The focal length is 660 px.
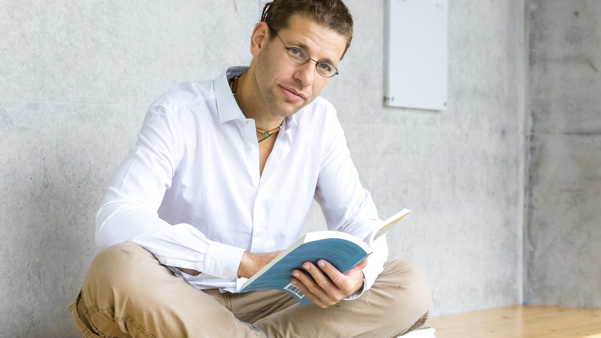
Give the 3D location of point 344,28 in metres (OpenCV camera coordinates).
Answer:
(0.13, -0.41, 1.91)

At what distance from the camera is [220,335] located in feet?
5.22

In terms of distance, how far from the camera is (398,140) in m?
3.32

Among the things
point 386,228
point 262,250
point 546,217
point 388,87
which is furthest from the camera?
point 546,217

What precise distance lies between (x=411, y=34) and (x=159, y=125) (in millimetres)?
1869

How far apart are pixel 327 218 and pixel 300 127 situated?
0.35 metres

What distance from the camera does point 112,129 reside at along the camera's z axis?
236cm

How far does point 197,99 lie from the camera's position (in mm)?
1956

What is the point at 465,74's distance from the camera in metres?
3.61

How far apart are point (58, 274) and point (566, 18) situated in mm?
3076

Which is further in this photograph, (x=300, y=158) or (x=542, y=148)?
(x=542, y=148)

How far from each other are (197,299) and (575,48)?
3.01 meters

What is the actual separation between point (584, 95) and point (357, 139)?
1.49 m

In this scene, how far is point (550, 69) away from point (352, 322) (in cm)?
261

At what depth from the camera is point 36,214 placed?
2163 millimetres

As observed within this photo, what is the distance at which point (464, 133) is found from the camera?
3609 mm

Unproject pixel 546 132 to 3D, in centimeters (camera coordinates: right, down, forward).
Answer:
(142, -21, 385)

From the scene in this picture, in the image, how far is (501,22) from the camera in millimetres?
3797

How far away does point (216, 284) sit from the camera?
1.90 metres

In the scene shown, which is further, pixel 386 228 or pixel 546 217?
pixel 546 217

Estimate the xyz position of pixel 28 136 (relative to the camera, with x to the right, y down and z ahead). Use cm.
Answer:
(-88, -11, 214)

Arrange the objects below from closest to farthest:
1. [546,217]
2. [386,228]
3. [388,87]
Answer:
[386,228], [388,87], [546,217]
